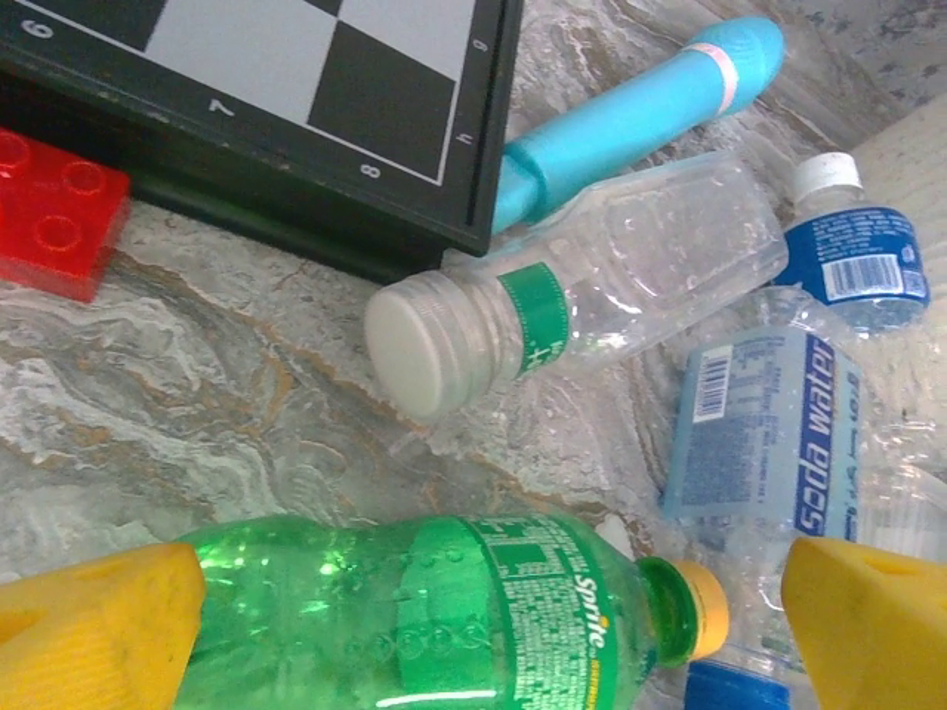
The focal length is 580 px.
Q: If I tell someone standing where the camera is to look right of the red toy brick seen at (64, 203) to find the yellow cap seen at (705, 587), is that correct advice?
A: yes
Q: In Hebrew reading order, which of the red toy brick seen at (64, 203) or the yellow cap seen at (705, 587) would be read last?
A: the red toy brick
